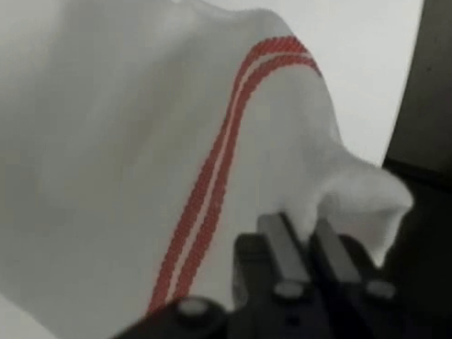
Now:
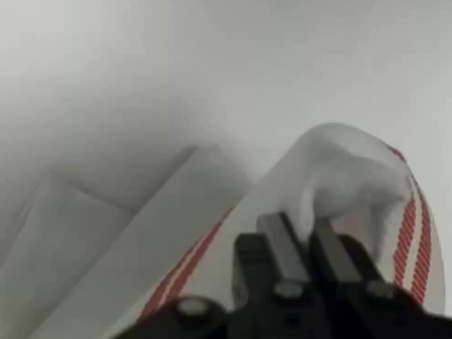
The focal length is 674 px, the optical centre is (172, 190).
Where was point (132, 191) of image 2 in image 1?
out of view
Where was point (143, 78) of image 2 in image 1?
out of view
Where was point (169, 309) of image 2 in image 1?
on the gripper
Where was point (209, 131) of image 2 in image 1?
out of view
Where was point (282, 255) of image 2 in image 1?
on the gripper
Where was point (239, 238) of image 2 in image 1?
on the gripper
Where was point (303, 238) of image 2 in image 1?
on the gripper
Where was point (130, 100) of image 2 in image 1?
out of view
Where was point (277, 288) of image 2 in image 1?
on the gripper
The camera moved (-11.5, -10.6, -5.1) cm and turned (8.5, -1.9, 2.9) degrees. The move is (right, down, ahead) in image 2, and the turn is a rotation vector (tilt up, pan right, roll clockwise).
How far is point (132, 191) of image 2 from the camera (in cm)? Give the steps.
Same point in image 1: out of view, so can't triangulate
Depth by eye ≈ 33.4 cm
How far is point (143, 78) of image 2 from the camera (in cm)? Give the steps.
Same point in image 1: out of view, so can't triangulate
Depth by eye ≈ 32.9 cm
